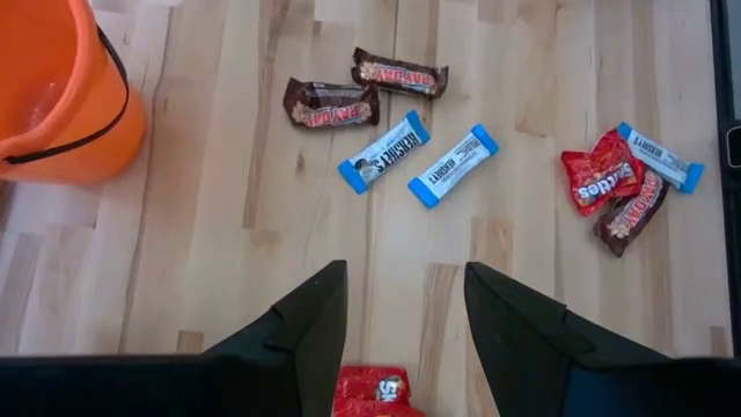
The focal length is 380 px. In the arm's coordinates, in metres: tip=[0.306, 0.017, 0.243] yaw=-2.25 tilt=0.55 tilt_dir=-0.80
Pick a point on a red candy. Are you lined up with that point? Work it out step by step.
Red candy: at (373, 392)
Where the gripper would land: (366, 284)
Error right in the picture ≈ 0.006 m
Error up in the picture ≈ -0.094 m
Picture right, in the arm's axes = (cos(yaw), sin(yaw)) = (cos(-2.25), sin(-2.25)) = (-0.628, -0.778)
Picture up, in the arm's axes = (-sin(yaw), cos(yaw)) = (0.778, -0.628)
Move = error right × picture right + error up × picture up = 0.006 × (-0.628, -0.778) + (-0.094) × (0.778, -0.628) = (-0.077, 0.054) m
Target = tip + move = (0.306, 0.017) + (-0.077, 0.054) = (0.229, 0.071) m
Distance to move = √((-0.077)² + 0.054²) = 0.094 m
Lined up (within 0.02 m)? 0.094 ≥ 0.02, so no
